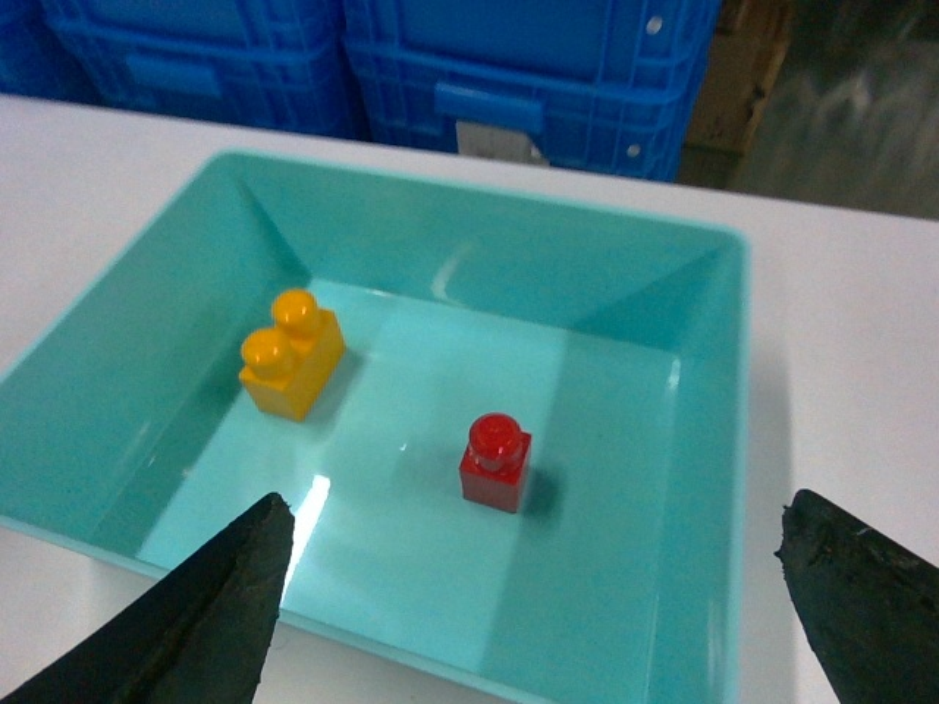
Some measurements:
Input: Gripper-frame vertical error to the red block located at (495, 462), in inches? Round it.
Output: The TCP, moving up or down in the gripper frame to center on the red block located at (495, 462), needs to go 4 inches down.
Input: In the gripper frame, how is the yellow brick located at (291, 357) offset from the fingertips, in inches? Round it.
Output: In the end effector's frame, the offset from the fingertips to the yellow brick located at (291, 357) is 5 inches to the left, 4 inches down and 8 inches forward.
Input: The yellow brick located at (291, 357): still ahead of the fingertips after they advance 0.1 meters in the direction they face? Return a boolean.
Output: True
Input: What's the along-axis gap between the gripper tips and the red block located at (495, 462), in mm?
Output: Approximately 148 millimeters.
